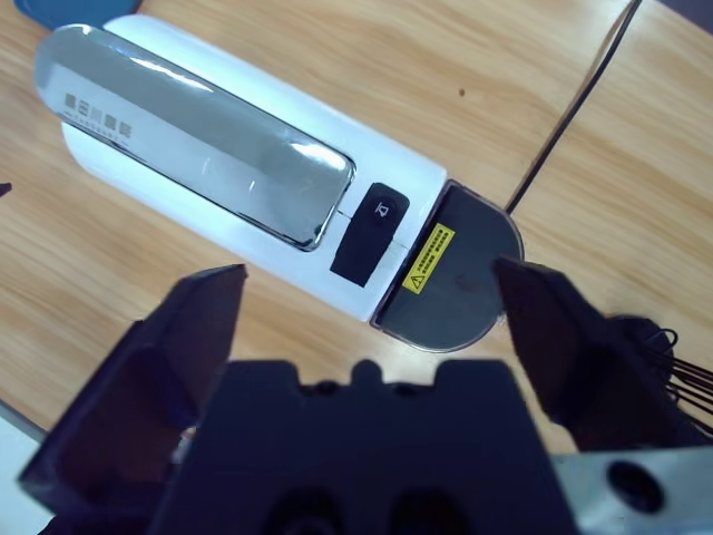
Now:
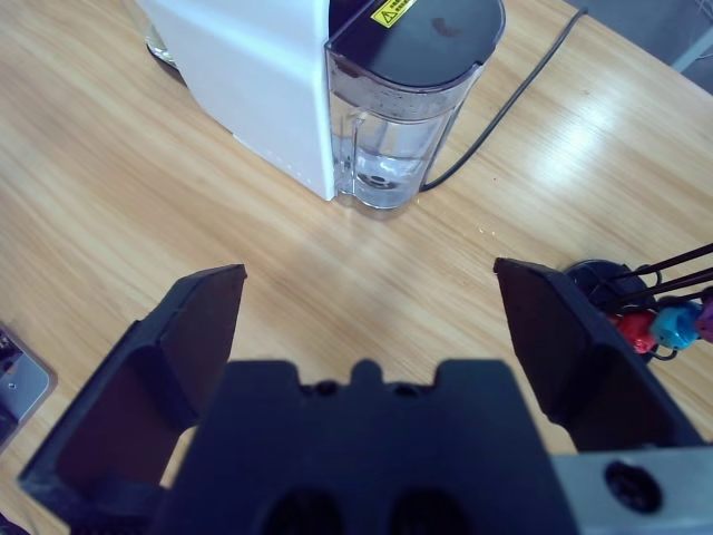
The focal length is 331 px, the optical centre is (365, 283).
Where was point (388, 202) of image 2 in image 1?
hidden
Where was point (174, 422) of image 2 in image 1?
on the gripper
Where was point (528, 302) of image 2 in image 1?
on the gripper
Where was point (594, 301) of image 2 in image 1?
hidden
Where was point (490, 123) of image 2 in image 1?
[521, 181]
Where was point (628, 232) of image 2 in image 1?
[657, 280]
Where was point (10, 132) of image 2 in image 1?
[94, 262]
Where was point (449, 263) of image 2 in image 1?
hidden
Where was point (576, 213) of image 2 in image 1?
[605, 268]
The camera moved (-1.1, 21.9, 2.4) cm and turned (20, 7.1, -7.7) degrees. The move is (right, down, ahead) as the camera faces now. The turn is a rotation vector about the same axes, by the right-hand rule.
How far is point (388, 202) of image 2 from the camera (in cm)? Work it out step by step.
Match in image 1: hidden, so can't triangulate
Estimated depth ≈ 30.2 cm
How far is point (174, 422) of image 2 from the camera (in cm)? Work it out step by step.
Match in image 1: it moves with the camera, so can't triangulate
Estimated depth ≈ 8.2 cm
